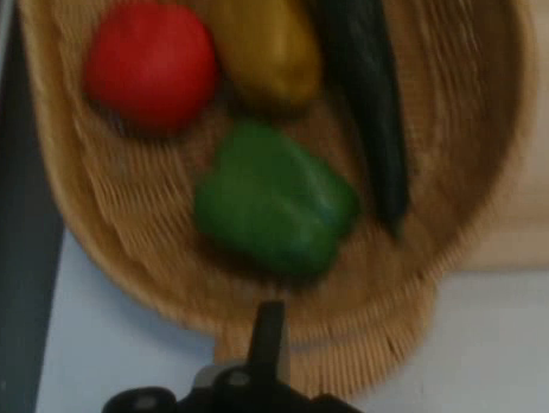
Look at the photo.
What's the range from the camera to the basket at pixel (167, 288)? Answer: It's roughly 16.0in from the lens.
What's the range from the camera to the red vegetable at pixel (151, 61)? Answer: It's roughly 15.7in from the lens.
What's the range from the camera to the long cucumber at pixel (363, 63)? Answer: It's roughly 15.0in from the lens.
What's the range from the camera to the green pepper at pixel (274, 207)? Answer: It's roughly 14.8in from the lens.
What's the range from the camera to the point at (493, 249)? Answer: It's roughly 15.5in from the lens.
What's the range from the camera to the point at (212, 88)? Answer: It's roughly 16.7in from the lens.
